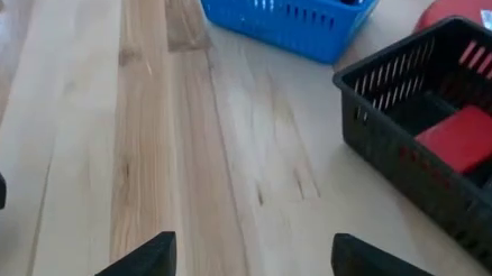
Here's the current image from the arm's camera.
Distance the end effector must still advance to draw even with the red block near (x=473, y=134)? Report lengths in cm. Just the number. 13.0
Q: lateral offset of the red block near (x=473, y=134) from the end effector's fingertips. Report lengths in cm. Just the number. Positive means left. -14.8
